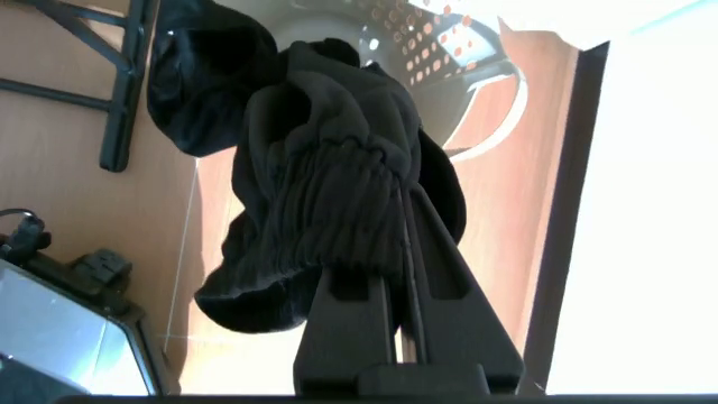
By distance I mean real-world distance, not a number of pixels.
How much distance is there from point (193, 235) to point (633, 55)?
0.972m

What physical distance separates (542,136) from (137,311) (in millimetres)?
898

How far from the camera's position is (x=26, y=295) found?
0.466m

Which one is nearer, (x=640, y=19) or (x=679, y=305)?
(x=679, y=305)

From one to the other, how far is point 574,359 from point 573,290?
0.144m

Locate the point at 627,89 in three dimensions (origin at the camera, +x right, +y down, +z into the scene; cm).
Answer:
(55.7, -23.2, 74.6)

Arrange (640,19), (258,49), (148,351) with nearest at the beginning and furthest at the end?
(258,49) → (148,351) → (640,19)

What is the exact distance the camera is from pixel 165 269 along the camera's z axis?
0.722 m

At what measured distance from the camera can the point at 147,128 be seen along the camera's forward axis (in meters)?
0.709

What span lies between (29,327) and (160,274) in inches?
10.04

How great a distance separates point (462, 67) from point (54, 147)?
0.753 metres

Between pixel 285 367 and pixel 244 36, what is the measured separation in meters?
0.652

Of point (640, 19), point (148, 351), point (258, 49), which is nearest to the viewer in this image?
point (258, 49)

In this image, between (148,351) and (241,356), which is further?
(241,356)

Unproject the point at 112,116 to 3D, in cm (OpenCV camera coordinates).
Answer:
(-45.7, -16.0, 67.4)

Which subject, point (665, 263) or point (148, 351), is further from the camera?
point (665, 263)

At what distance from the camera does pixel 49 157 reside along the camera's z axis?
2.226 ft

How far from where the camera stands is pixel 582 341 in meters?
0.753

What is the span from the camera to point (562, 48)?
86.6 centimetres

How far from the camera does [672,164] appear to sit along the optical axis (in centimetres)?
63.1

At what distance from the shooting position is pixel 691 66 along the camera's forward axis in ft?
2.060

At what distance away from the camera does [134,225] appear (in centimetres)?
70.9

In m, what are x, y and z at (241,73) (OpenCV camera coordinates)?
(-0.132, -0.146, 0.414)
